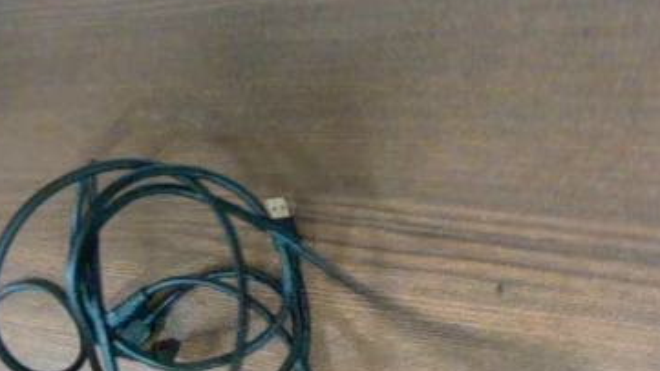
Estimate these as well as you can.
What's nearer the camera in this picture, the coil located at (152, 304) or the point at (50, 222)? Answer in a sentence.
I'd say the coil located at (152, 304).

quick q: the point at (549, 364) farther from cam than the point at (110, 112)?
no

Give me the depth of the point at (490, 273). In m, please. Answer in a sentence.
It's about 0.298 metres away.

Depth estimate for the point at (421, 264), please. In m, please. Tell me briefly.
0.313 metres, roughly.

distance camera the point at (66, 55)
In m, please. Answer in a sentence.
The point at (66, 55) sits about 0.473 metres away.

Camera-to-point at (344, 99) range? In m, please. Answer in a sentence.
I'd estimate 0.364 metres.

